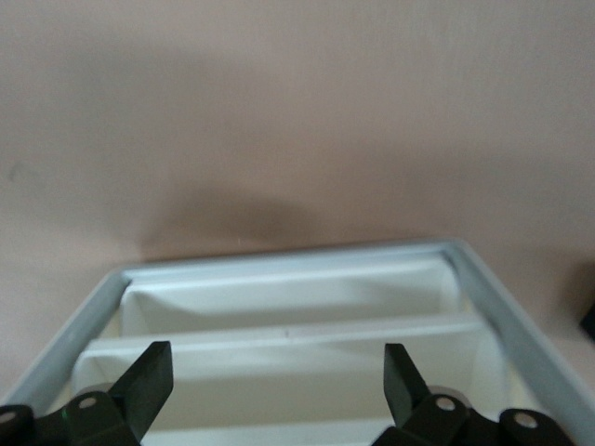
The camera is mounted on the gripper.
How far off is point 499,36 from whoever took this picture?
Approx. 22.2 centimetres

From the camera, how far is point 250,163?
Approx. 26.5 centimetres

So is point 128,312 further from the camera than 70 centimetres, would you say?
Nope

Tell me if point 91,62 is nearer to the camera than 30 centimetres.
Yep

what depth is point 80,103 at
Approx. 25.0 centimetres

Depth reading at point 242,69?
Approx. 23.6 centimetres

